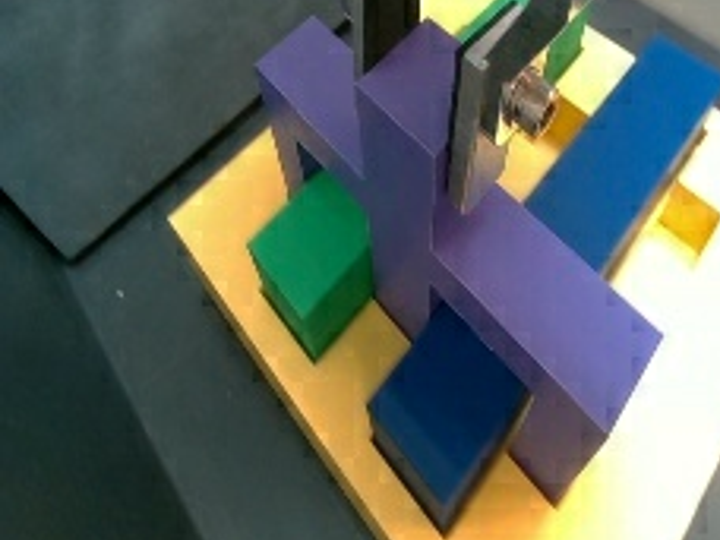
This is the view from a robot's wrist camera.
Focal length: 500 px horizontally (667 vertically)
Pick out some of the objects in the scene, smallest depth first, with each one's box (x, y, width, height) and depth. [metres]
- blue block: [369, 303, 158, 231]; 0.161 m
- green block: [249, 171, 124, 189]; 0.198 m
- green block: [543, 0, 51, 85]; 0.267 m

